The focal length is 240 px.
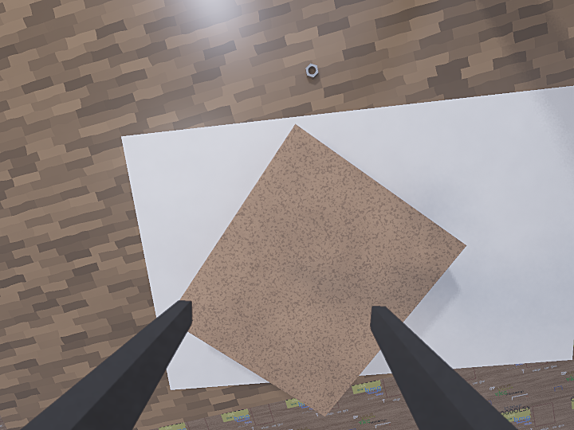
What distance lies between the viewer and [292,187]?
0.23 meters

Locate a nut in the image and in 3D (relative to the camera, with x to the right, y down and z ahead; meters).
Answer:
(312,67), at (0.028, -0.166, 0.270)

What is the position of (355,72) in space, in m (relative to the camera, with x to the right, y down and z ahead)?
(0.078, -0.163, 0.273)

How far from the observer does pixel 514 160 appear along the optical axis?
11.08 inches

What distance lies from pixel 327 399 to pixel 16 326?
1.382ft

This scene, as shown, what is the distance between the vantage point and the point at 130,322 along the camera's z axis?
1.064 ft

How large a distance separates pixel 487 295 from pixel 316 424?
1256mm

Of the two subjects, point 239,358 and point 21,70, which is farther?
point 21,70

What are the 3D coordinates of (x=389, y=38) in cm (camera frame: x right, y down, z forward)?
(11.4, -19.7, 26.8)

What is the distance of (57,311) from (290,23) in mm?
469

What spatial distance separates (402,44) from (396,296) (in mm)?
274

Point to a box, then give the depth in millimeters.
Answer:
(314, 271), 238 millimeters

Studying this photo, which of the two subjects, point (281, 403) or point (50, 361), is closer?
point (50, 361)

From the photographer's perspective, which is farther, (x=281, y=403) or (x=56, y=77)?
(x=281, y=403)

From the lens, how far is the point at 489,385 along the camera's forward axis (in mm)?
1117

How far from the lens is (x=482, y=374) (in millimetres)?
1109

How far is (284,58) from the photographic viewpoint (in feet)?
0.90

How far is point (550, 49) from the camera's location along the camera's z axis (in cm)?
26.6

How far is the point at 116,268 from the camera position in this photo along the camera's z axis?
0.31 m
